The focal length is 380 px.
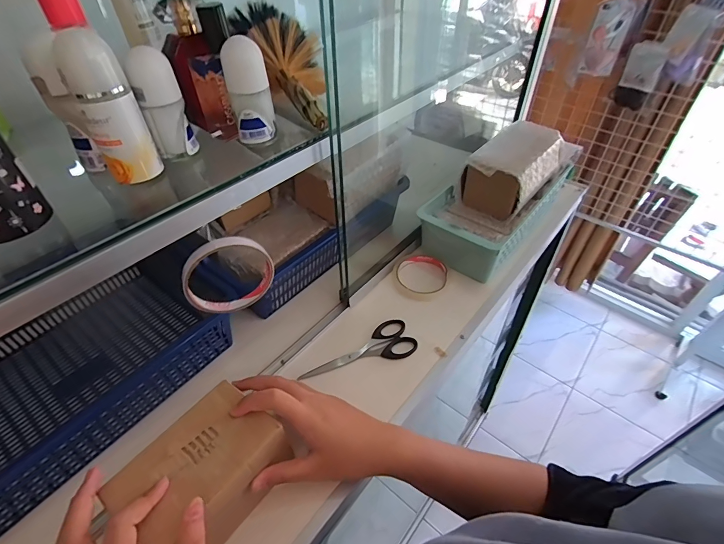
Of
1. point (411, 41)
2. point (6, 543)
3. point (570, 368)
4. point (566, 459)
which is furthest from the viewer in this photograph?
point (570, 368)

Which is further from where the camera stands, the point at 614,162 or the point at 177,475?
the point at 614,162

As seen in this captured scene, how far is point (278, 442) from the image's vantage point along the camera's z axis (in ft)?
1.11

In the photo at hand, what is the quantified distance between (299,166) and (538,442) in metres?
1.55

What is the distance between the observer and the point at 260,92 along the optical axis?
0.34m

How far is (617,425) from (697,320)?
83.8cm

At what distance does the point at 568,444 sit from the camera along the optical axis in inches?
56.37

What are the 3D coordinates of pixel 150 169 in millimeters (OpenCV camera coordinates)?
(-182, -88, 324)

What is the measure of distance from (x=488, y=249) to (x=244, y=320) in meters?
0.35

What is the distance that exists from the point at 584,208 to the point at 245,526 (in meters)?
1.73

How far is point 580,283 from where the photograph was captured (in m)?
1.99

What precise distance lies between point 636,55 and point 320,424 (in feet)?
4.98

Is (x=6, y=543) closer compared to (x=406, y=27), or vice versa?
(x=6, y=543)

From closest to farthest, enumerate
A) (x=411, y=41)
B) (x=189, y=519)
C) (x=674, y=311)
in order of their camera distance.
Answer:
(x=189, y=519) < (x=411, y=41) < (x=674, y=311)

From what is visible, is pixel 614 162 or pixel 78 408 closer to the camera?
pixel 78 408

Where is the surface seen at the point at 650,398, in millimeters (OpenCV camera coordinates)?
(1237, 539, 1618)

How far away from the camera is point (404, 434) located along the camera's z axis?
14.83 inches

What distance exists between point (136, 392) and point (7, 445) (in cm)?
13.1

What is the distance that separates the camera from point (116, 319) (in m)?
0.53

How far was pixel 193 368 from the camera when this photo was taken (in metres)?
0.48

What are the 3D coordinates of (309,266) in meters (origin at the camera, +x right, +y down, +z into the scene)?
(-0.073, -0.007, 0.529)

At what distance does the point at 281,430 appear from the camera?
1.123 ft

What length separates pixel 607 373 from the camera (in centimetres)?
167.0
